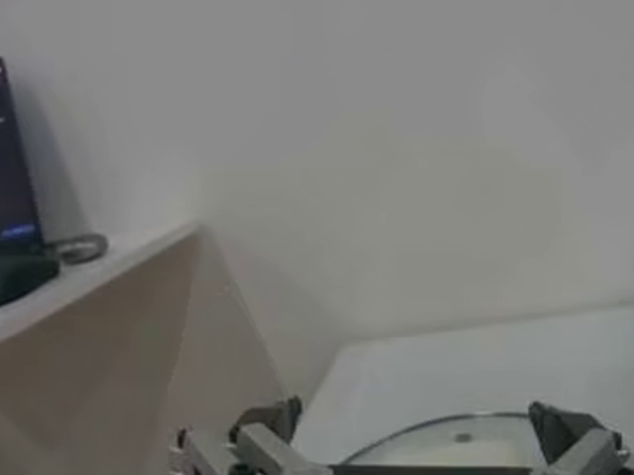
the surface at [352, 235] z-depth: 750 millimetres
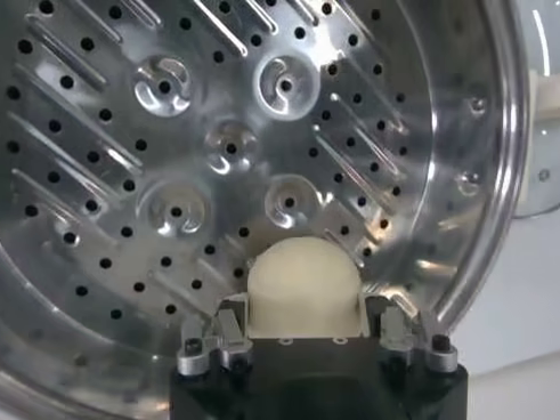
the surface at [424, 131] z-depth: 252 millimetres
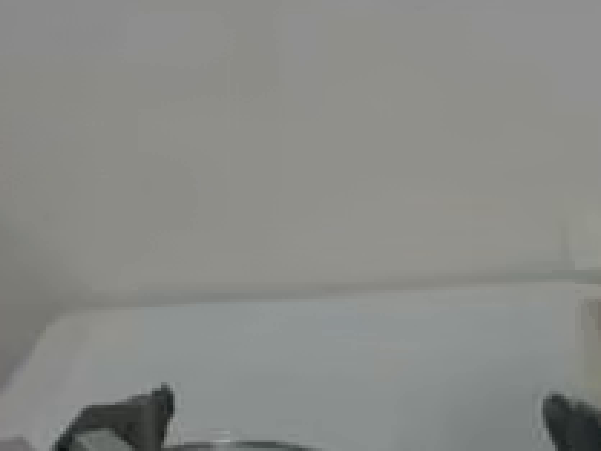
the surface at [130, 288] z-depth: 829 millimetres
